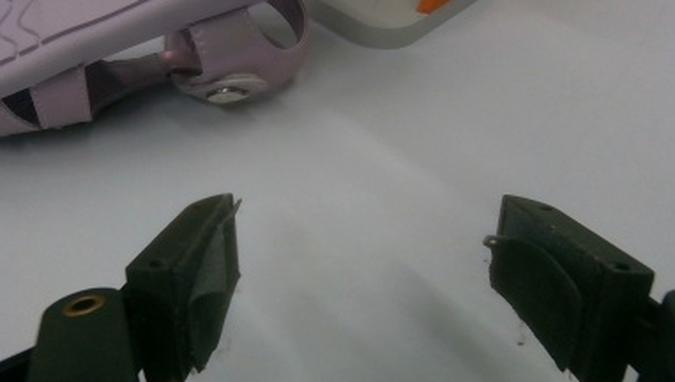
Question: Which is closer to the camera if you compare the surface at [50, 98] and the surface at [80, 129]?
(1) the surface at [50, 98] (2) the surface at [80, 129]
Answer: (1) the surface at [50, 98]

Question: Is distance camera to the surface at [299, 156] smaller than 25cm?
(1) Yes (2) No
Answer: (1) Yes

Question: Tell me if the surface at [363, 152] is farther away than the surface at [479, 18].
(1) No (2) Yes
Answer: (1) No

Question: Let me know the depth of the surface at [552, 305].
(1) 7.9cm (2) 17.2cm
Answer: (1) 7.9cm

